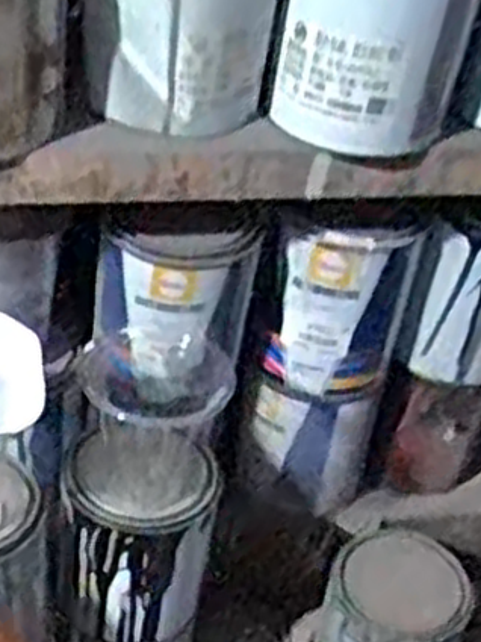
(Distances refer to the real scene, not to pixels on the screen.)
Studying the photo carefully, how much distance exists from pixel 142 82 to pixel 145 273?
0.403ft

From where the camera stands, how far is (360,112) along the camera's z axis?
632 mm

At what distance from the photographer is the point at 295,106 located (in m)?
0.652

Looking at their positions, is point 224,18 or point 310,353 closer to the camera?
point 224,18

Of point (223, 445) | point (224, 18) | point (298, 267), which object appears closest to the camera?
point (224, 18)

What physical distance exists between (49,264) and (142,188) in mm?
148

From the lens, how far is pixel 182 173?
63.7cm

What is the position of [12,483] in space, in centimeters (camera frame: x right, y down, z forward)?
(-15.0, 10.6, 69.2)

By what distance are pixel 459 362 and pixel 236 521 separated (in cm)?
22.1

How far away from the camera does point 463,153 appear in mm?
680

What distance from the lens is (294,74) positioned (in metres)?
0.642

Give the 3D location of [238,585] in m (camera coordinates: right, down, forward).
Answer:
(-0.001, 0.229, 0.919)

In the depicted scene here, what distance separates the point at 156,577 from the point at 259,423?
175mm

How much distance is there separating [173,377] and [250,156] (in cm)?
16.7

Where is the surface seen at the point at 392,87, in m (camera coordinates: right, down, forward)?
(0.080, -0.124, 0.623)

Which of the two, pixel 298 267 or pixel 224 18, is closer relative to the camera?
pixel 224 18

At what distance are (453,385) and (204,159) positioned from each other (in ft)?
1.047

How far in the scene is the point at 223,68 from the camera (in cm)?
62.9

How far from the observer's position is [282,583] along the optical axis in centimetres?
90.7

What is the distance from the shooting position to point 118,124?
2.077ft

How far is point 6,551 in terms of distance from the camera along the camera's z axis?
0.673 metres

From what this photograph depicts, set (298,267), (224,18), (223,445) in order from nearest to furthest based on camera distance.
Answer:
(224,18), (298,267), (223,445)

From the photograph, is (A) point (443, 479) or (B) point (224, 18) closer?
(B) point (224, 18)
